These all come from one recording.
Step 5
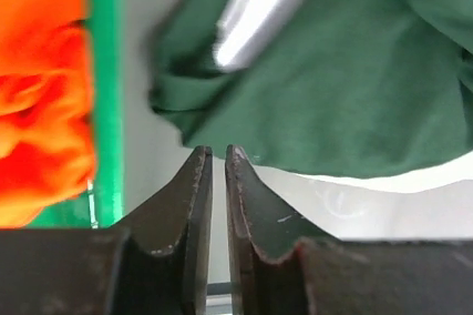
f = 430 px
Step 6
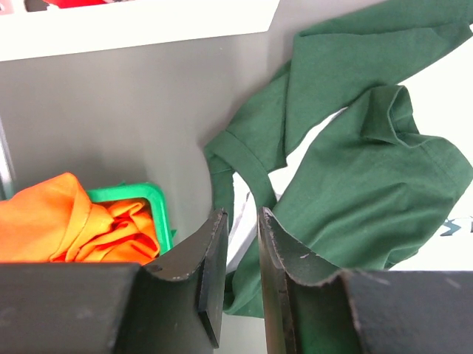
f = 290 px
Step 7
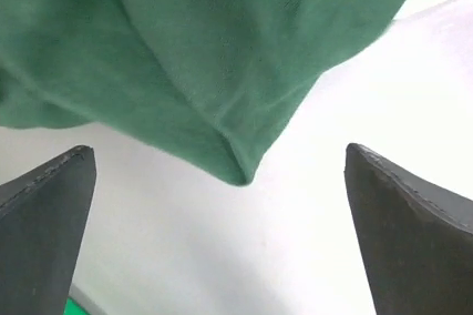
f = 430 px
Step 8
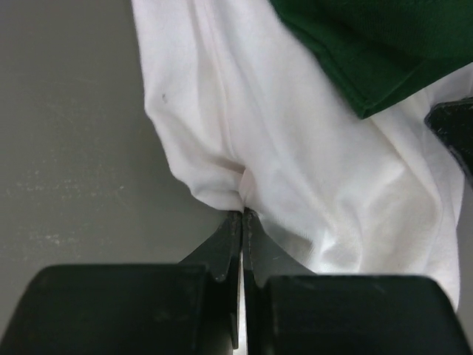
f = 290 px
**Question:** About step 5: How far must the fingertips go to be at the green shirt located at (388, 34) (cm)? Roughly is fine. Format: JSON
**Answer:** {"answer_cm": 12}

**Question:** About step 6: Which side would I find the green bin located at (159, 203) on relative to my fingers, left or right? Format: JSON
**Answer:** {"answer": "left"}

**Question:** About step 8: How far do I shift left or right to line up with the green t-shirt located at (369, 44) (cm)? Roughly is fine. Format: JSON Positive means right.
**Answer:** {"right_cm": 5}

